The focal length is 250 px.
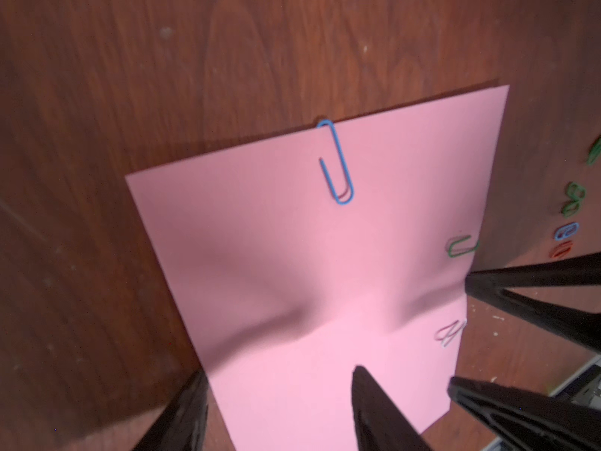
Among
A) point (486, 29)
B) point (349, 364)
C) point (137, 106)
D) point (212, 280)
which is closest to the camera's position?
point (137, 106)

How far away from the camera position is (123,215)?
6.6 cm

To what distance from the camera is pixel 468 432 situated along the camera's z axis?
228mm

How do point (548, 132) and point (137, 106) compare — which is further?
point (548, 132)

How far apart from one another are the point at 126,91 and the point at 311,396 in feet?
0.439

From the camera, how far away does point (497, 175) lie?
0.136 metres

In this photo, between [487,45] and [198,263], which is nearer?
[198,263]

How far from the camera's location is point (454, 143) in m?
0.115

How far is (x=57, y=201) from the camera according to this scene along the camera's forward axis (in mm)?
58

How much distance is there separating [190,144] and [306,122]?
0.119ft

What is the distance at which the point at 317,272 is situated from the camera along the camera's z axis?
0.102 metres

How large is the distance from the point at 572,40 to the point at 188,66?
6.83 inches

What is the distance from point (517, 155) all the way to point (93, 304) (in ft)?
0.628

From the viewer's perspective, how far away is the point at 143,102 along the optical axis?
6.1 cm

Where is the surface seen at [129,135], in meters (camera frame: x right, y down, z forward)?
(-0.044, -0.021, 0.062)

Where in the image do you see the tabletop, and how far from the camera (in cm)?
(44, 195), 5.7 cm

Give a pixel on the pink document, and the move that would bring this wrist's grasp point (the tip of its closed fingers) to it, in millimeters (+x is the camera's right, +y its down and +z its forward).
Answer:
[258,233], offset (-7, -50, -8)

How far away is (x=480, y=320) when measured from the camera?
0.175m

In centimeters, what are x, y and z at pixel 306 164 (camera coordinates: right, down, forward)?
(0.2, -1.9, 8.6)
